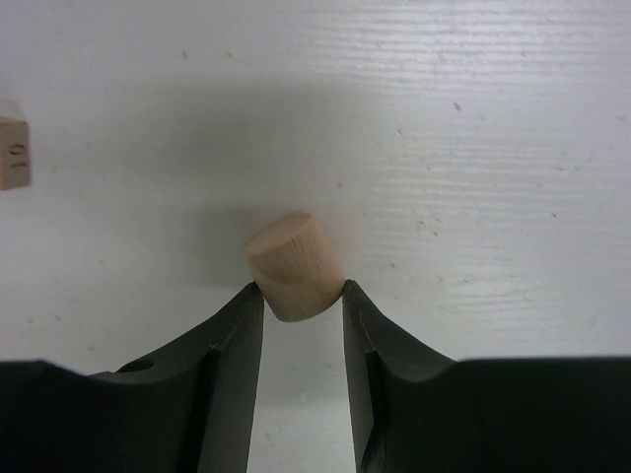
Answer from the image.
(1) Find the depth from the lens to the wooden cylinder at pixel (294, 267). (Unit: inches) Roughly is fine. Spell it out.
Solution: Five inches
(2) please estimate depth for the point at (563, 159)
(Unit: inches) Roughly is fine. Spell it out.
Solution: Five inches
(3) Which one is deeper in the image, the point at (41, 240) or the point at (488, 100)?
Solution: The point at (41, 240)
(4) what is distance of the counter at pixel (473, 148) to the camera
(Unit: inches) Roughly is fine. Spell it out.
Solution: Five inches
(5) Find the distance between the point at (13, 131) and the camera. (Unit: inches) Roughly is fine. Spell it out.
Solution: Five inches
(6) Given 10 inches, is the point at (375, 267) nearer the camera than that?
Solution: Yep
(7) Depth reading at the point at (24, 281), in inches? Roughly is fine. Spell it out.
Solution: Seven inches
